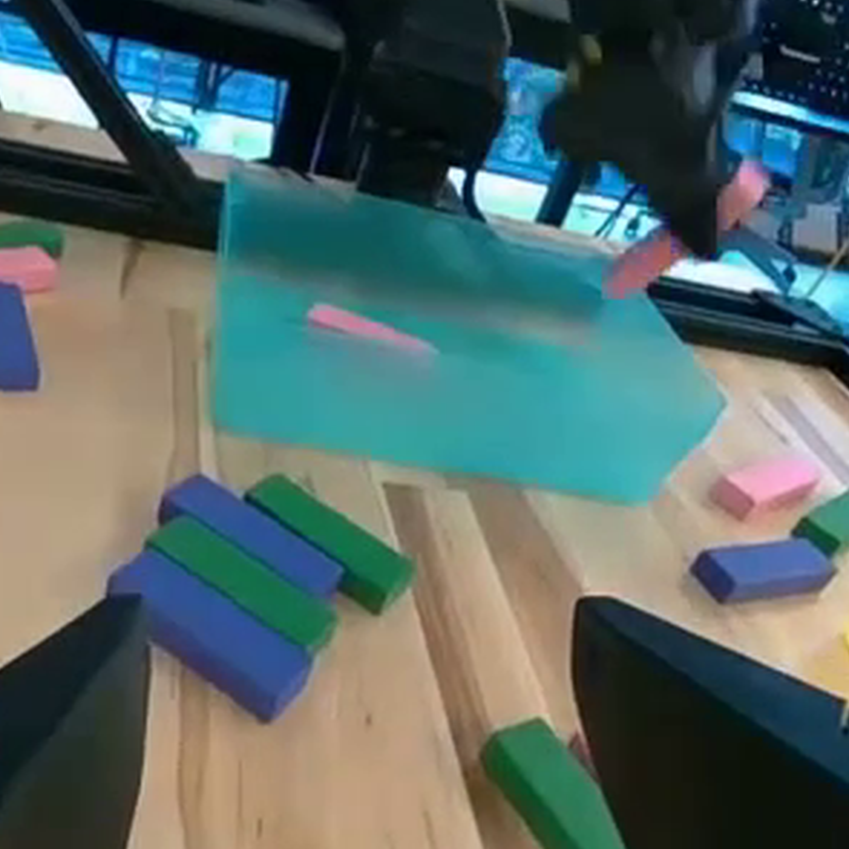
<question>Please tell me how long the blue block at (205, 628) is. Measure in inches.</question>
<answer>3.0 inches.</answer>
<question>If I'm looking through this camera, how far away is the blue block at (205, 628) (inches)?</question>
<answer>12.8 inches.</answer>
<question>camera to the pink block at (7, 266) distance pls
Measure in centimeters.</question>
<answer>49.4 centimeters.</answer>
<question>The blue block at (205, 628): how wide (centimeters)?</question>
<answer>2.7 centimeters.</answer>
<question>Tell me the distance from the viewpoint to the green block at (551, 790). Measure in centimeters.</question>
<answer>30.5 centimeters.</answer>
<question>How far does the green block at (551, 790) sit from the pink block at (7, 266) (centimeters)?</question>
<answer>37.0 centimeters.</answer>
